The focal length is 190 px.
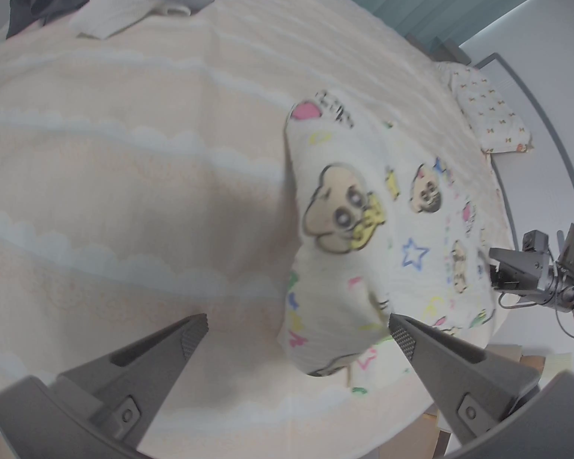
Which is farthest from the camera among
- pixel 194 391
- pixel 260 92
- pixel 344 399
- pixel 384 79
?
pixel 384 79

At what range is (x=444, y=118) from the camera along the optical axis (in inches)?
15.37

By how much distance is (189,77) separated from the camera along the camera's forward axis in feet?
0.38

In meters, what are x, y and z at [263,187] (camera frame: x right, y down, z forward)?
(-0.015, -0.026, 0.120)

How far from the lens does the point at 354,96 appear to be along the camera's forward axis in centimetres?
19.8

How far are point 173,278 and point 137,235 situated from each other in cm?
2.9

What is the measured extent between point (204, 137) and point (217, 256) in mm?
75

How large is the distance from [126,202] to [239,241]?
0.07 meters

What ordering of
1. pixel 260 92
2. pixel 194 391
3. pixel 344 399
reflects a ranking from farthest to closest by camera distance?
pixel 260 92, pixel 344 399, pixel 194 391

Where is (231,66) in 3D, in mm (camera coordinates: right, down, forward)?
(-50, -142, 133)

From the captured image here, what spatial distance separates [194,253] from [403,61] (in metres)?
0.69

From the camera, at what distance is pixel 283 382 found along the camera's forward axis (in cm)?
9.8

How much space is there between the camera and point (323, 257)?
0.262 ft

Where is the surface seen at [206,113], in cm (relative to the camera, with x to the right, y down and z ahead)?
(-5.6, -7.9, 11.5)

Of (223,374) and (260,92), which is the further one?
(260,92)

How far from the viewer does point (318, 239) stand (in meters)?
0.08

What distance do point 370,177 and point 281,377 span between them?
126 millimetres

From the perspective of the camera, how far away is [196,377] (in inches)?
3.18

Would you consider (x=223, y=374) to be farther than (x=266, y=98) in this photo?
No

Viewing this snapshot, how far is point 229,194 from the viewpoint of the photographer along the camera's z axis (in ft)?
0.36

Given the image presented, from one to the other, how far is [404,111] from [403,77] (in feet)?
0.61

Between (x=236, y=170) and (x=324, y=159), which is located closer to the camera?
(x=324, y=159)

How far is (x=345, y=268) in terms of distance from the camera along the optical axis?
0.256 ft
